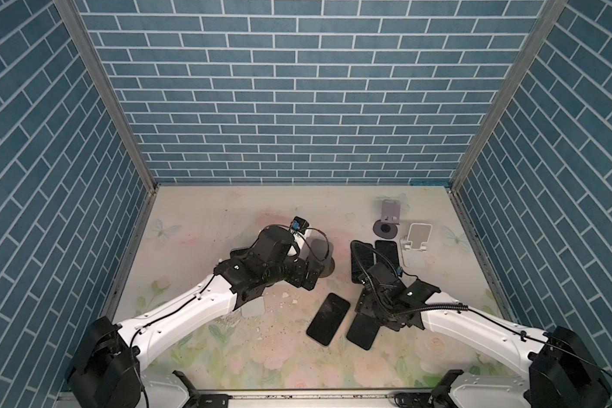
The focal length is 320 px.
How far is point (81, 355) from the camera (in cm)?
43.4
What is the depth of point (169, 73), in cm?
94.2
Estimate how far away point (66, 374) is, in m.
0.447
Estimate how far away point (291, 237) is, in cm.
63.0
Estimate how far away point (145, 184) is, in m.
1.244
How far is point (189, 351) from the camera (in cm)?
84.9
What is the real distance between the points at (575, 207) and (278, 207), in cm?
82.6
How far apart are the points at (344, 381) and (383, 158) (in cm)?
76.3
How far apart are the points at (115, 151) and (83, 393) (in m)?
0.829
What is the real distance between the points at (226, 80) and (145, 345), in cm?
78.0
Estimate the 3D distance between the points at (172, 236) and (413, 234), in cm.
79.0
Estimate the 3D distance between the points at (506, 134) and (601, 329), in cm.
58.5
